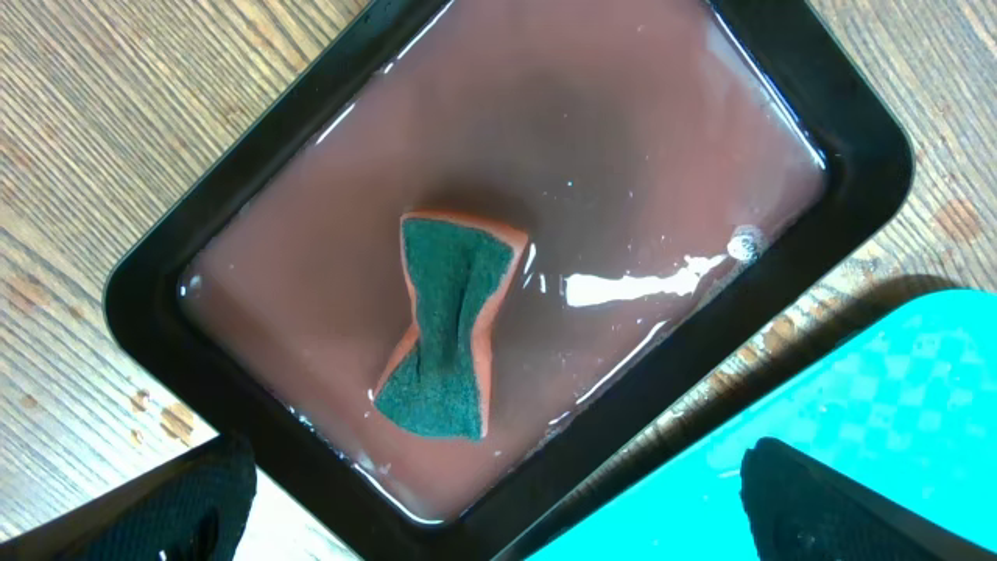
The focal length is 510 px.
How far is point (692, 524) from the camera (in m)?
0.255
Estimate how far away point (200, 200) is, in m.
0.190
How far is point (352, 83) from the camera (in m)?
0.207
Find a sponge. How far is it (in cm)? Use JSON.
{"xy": [461, 250], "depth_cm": 20.0}
